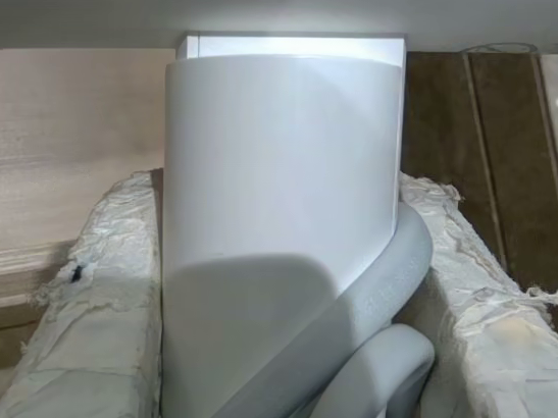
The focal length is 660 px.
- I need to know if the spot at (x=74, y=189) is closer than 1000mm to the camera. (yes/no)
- Yes
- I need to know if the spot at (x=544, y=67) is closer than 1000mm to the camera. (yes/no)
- Yes
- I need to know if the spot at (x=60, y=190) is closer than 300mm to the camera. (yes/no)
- No
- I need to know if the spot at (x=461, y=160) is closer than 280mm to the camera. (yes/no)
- No
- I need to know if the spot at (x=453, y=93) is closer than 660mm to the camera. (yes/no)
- Yes
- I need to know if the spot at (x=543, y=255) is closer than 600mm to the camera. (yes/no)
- Yes
